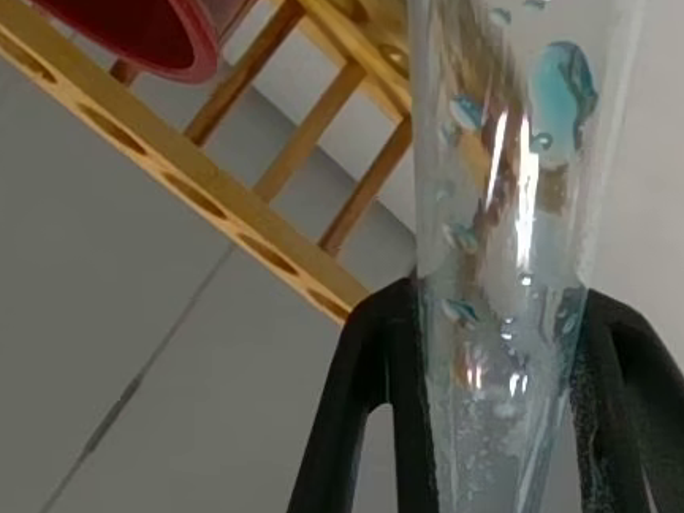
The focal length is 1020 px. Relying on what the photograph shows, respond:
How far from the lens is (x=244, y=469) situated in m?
0.568

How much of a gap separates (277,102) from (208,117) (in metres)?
0.200

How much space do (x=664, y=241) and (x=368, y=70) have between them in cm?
11.9

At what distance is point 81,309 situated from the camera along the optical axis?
1.668 ft

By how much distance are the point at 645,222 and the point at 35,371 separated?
11.94 inches

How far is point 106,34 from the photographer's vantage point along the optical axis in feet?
0.593

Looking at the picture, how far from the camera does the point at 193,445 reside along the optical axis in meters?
0.552

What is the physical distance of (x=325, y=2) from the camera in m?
0.324

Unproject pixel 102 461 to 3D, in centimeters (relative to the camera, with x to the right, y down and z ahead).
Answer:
(-12.3, 10.6, 52.8)

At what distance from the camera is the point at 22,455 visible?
508 millimetres

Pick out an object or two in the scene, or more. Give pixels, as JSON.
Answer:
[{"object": "blue tube", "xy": [521, 190]}]

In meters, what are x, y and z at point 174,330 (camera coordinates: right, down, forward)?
(-0.085, 0.039, 0.535)

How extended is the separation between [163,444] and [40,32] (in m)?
0.326

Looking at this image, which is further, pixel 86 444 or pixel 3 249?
pixel 86 444

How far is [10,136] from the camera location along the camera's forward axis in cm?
47.7

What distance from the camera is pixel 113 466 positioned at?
532 mm
